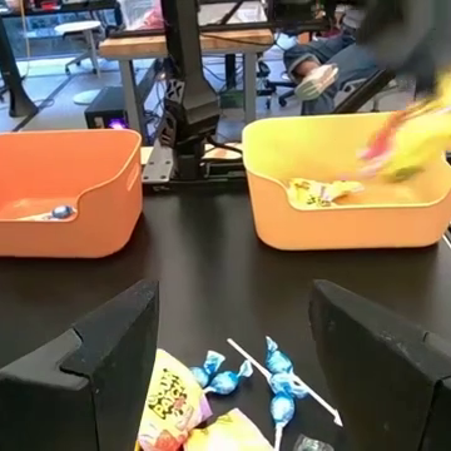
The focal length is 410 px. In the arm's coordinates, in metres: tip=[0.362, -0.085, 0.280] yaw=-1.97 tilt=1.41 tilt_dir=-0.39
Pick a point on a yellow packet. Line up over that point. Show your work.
Yellow packet: at (233, 434)
Where the gripper would land: below the picture
Offset right in the picture ≈ 0.001 m
Offset up in the picture ≈ 0.113 m
Picture right, in the arm's axes = (cos(yaw), sin(yaw)) = (cos(-1.97), sin(-1.97)) = (-0.389, -0.921)
Picture up, in the arm's axes = (-sin(yaw), cos(yaw)) = (0.921, -0.389)
Move = offset right × picture right + offset up × picture up = 0.001 × (-0.389, -0.921) + 0.113 × (0.921, -0.389) = (0.104, -0.045) m
New position = tip + move = (0.362, -0.085) + (0.104, -0.045) = (0.466, -0.130) m
Distance to move = √(0.104² + (-0.045)²) = 0.113 m
Lined up to begin with (within 0.02 m)? 0.113 ≥ 0.02, so no
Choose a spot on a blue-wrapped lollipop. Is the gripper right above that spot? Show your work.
Blue-wrapped lollipop: at (202, 371)
Where the gripper would land: below the picture
Offset right in the picture ≈ -0.024 m
Offset up in the picture ≈ 0.183 m
Picture right, in the arm's axes = (cos(yaw), sin(yaw)) = (cos(-1.97), sin(-1.97)) = (-0.389, -0.921)
Picture up, in the arm's axes = (-sin(yaw), cos(yaw)) = (0.921, -0.389)
Move = offset right × picture right + offset up × picture up = -0.024 × (-0.389, -0.921) + 0.183 × (0.921, -0.389) = (0.178, -0.049) m
New position = tip + move = (0.362, -0.085) + (0.178, -0.049) = (0.540, -0.134) m
Distance to move = √(0.178² + (-0.049)²) = 0.185 m
Lined up (within 0.02 m)? 0.185 ≥ 0.02, so no
